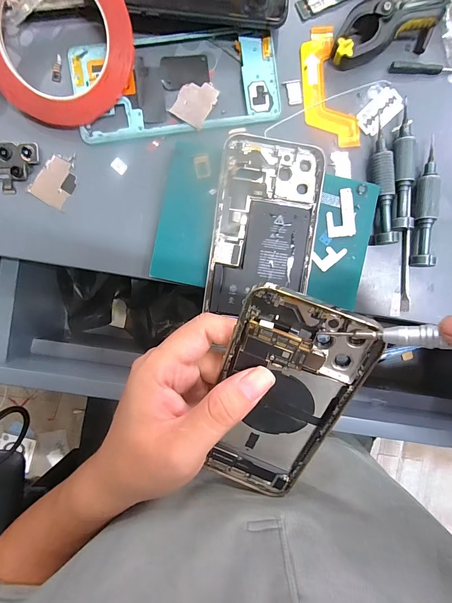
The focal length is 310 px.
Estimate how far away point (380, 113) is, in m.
0.25
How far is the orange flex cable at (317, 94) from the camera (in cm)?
25.4
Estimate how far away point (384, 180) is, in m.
0.24
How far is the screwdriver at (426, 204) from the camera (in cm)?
25.5
